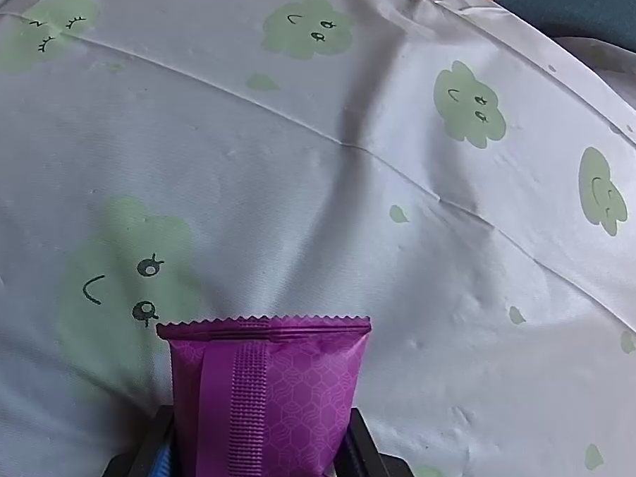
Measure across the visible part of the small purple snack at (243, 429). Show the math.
Real span ≈ 4.1 cm
Endpoints: (174, 428), (345, 431)
Span in the image = √((345 − 174)² + (431 − 428)²) = 171 px
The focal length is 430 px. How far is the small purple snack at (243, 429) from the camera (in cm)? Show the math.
Depth = focal length × real span ÷ span in the image = 430 × 4.1 ÷ 171 = 10.3 cm
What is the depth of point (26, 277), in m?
0.126
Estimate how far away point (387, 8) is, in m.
0.207
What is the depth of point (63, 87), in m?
0.154
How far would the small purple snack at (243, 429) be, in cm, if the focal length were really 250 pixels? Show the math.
Depth = focal length × real span ÷ span in the image = 250 × 4.1 ÷ 171 = 6.0 cm
